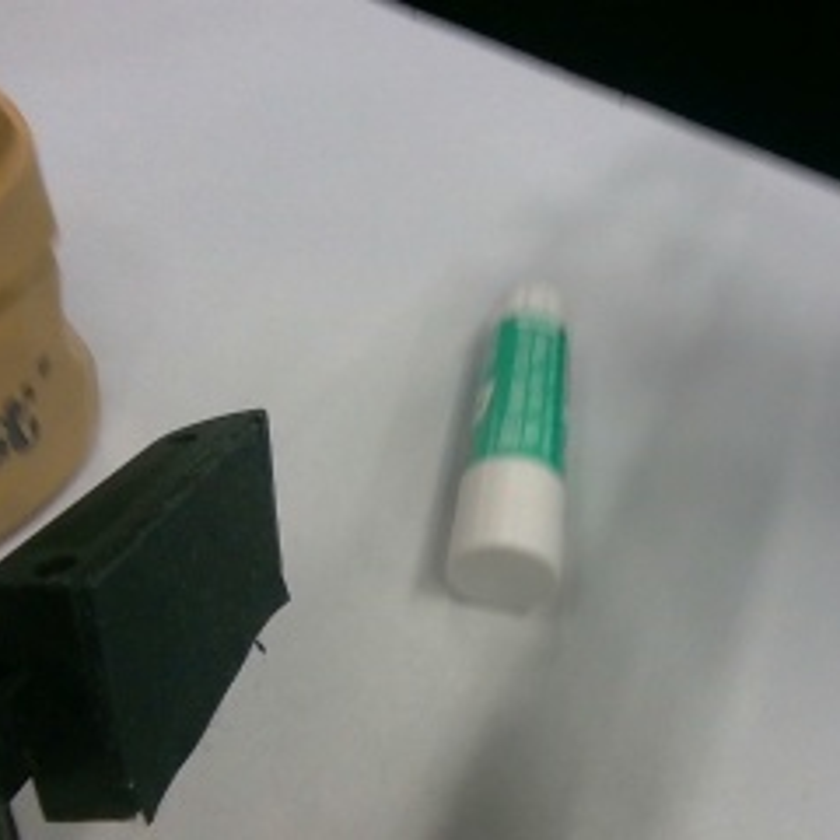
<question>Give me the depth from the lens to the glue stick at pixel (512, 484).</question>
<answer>0.172 metres</answer>
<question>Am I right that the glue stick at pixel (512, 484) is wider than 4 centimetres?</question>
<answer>no</answer>
